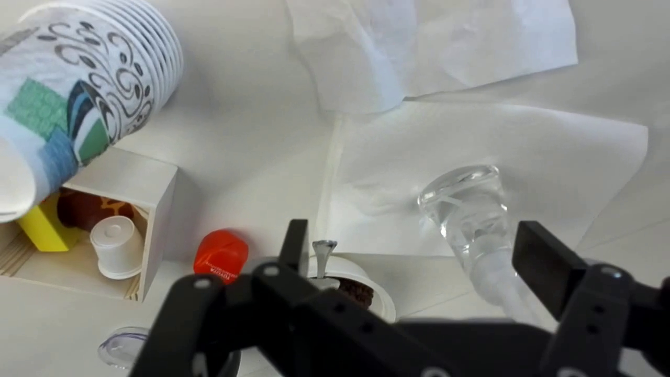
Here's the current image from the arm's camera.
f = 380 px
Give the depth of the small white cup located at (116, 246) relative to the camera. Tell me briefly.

13.7 inches from the camera.

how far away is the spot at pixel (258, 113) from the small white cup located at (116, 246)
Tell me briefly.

Straight line: 7.0 inches.

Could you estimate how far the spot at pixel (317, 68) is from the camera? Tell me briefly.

Roughly 12.0 inches.

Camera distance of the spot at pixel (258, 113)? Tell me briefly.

13.1 inches.

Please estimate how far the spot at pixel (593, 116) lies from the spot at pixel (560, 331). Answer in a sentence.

I'd say 13.3 inches.

